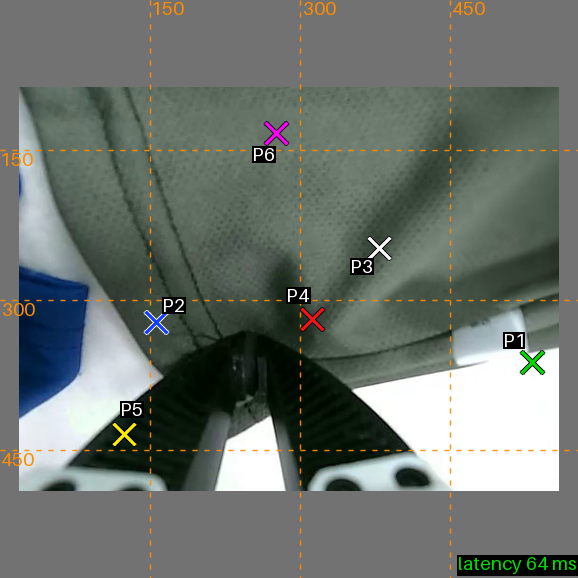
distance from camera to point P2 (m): 0.149
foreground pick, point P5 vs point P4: point P5
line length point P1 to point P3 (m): 0.093
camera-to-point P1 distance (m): 0.178
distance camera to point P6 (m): 0.116
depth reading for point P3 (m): 0.133
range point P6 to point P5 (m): 0.083
